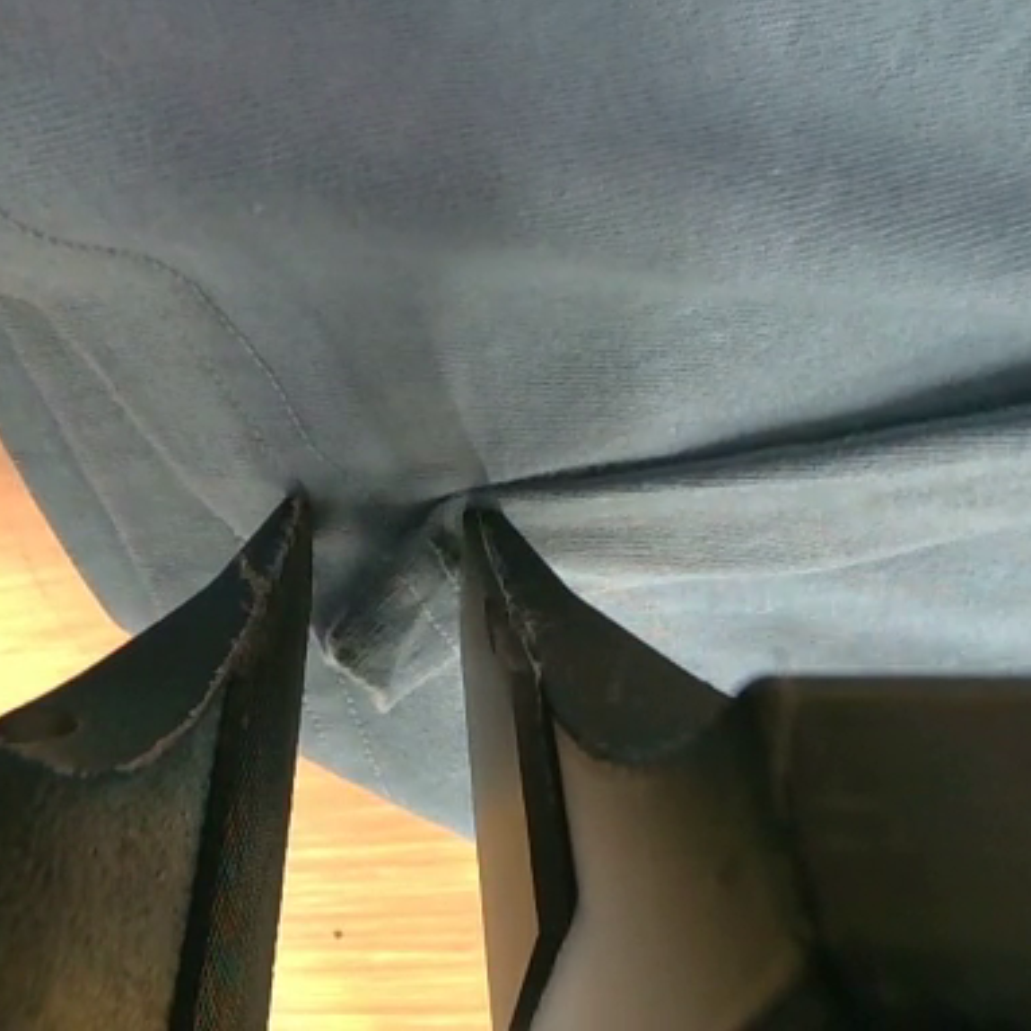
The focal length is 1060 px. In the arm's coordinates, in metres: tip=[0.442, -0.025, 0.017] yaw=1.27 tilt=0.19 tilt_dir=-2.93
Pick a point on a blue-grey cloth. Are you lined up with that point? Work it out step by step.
Blue-grey cloth: at (714, 154)
Spot straight below the gripper: (392, 506)
Offset right in the picture ~ 0.036 m
Offset up in the picture ~ 0.057 m
Picture right, in the arm's axes = (cos(yaw), sin(yaw)) = (cos(1.27), sin(1.27)) = (0.296, 0.955)
Picture up, in the arm's axes = (-sin(yaw), cos(yaw)) = (-0.955, 0.296)
Move = offset right * picture right + offset up * picture up = 0.036 * (0.296, 0.955) + 0.057 * (-0.955, 0.296) = (-0.044, 0.051) m
Goal = tip + move = (0.442, -0.025) + (-0.044, 0.051) = (0.398, 0.026) m
Length of the move = sqrt((-0.044)**2 + 0.051**2) = 0.067 m
Lined up (within 0.02 m)? 0.067 >= 0.02, so no
